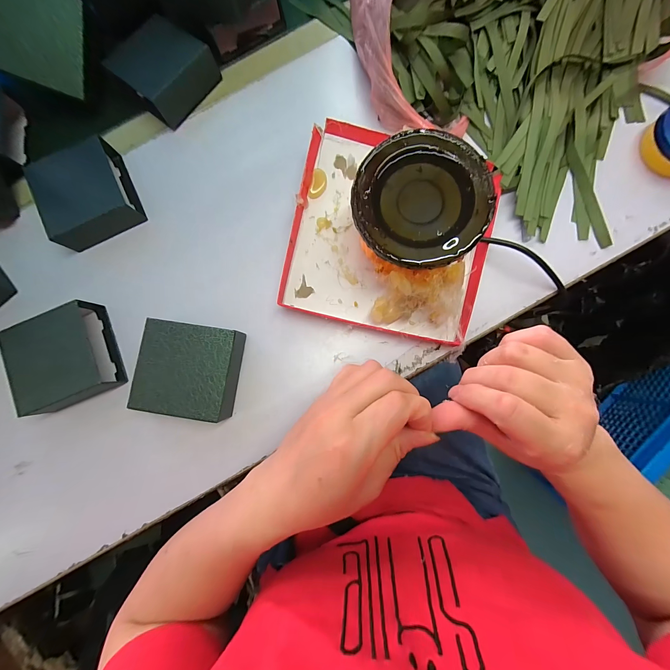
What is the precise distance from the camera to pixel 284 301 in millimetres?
310

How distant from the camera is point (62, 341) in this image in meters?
0.29

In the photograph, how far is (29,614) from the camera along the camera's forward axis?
1.942 ft

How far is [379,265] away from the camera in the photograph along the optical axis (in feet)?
0.87

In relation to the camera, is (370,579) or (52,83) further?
(52,83)

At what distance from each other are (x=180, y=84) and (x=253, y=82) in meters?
0.08

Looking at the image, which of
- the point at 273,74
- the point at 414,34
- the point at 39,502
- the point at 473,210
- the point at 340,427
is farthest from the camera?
the point at 39,502

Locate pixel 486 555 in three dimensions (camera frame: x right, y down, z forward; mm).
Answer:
(114, 166, 217)

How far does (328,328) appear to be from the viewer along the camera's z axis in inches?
12.32

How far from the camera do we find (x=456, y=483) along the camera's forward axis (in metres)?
0.37

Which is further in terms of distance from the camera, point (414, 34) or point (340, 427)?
point (414, 34)

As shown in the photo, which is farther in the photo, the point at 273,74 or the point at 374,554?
the point at 273,74

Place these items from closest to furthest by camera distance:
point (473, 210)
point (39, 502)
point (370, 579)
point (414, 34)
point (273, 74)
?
point (370, 579), point (473, 210), point (414, 34), point (273, 74), point (39, 502)

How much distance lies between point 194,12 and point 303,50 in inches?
4.86

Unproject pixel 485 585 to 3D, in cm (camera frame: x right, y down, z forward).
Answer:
(9.9, 16.5, 19.0)

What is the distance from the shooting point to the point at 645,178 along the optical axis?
31.5 centimetres

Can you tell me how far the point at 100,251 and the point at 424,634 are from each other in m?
0.46

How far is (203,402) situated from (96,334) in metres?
0.15

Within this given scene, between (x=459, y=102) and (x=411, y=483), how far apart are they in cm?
44.9

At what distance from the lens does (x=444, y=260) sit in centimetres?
23.8

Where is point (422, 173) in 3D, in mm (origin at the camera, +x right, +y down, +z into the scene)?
(76, -141, 251)

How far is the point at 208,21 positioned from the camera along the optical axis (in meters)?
0.33

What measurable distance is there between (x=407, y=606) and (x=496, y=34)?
1.762ft
